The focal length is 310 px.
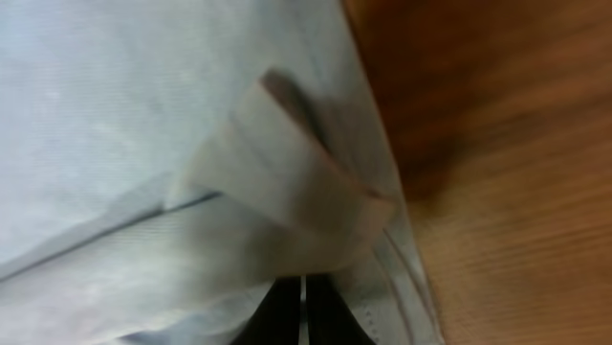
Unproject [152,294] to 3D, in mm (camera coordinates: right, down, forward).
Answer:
(-49, 40, 100)

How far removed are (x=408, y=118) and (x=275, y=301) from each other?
0.050 m

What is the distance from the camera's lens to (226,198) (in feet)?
0.277

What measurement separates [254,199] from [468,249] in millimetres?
59

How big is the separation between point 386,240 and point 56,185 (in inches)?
3.68

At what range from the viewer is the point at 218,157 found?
79 mm

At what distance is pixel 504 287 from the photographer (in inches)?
3.45

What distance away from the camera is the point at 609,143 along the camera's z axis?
65mm

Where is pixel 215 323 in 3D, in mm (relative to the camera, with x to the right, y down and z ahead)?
(-30, 52, 106)

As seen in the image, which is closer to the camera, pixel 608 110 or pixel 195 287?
pixel 608 110

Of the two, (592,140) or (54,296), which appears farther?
(54,296)

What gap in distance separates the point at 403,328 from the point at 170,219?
79mm

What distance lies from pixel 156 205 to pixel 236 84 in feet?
0.142

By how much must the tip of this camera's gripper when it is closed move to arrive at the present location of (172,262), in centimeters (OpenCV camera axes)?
(-4.0, -0.7, 0.0)

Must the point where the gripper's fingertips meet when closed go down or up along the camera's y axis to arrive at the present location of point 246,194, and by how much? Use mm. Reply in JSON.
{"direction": "up", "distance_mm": 29}

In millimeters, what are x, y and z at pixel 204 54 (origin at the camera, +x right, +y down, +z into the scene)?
(-21, -25, 66)

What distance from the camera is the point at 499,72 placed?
6.1 cm

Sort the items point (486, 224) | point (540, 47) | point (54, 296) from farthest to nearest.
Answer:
1. point (54, 296)
2. point (486, 224)
3. point (540, 47)

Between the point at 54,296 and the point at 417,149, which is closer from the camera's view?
the point at 417,149

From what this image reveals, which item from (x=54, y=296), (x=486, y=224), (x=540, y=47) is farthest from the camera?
(x=54, y=296)

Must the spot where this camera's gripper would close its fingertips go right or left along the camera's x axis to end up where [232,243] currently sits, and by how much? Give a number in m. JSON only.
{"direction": "left", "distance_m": 0.020}

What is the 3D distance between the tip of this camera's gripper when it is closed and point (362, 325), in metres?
0.025

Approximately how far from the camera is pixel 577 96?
0.202ft

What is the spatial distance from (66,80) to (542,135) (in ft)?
0.353

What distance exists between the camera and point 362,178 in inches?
3.03

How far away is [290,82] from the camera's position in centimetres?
6.9

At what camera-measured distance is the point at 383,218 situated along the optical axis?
0.269 ft
